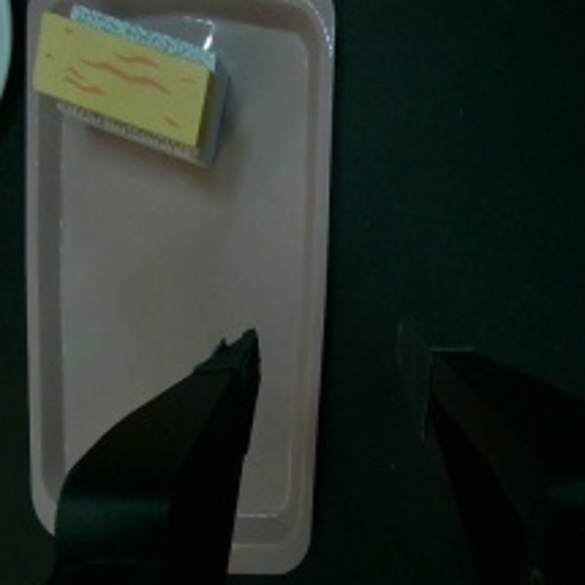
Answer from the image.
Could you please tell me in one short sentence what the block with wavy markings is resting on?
The block is resting on the tray.
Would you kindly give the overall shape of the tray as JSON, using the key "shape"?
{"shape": "rectangle with rounded corners"}
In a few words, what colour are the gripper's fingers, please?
They are black.
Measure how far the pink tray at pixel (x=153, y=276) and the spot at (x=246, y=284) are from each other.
0.051 meters
